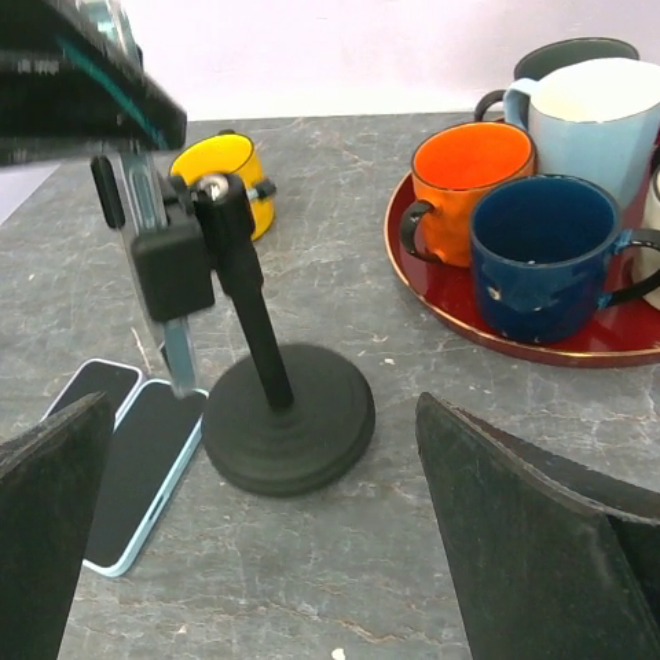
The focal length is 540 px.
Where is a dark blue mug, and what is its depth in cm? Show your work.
Position in the image: (545, 233)
Endpoints: (523, 179), (594, 310)
Size in pixels = √((594 − 523)² + (310 − 179)²) = 149 px
Physical size ≈ 10.1 cm
Distance = focal length × physical size / size in pixels = 540 × 10.1 / 149 = 36.6 cm
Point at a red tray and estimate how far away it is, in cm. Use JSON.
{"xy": [631, 333], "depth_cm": 36.3}
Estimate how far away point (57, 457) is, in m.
0.11
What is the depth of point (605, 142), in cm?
35.3
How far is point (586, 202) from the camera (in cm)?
35.1
